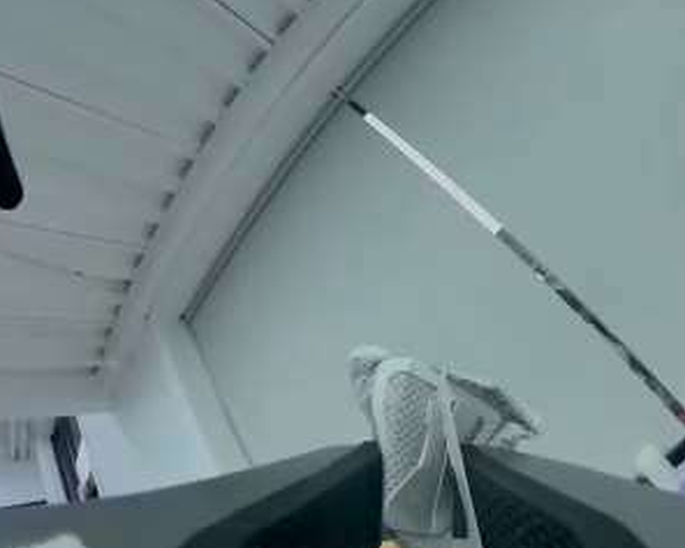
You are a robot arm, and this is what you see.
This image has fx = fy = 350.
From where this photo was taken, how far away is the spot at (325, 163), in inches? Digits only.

69.9

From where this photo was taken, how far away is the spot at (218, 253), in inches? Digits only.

86.0

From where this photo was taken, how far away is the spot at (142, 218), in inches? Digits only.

82.9

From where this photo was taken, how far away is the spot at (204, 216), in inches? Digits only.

79.0

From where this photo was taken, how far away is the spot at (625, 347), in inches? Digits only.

33.4

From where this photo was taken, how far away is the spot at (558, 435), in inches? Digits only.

36.9

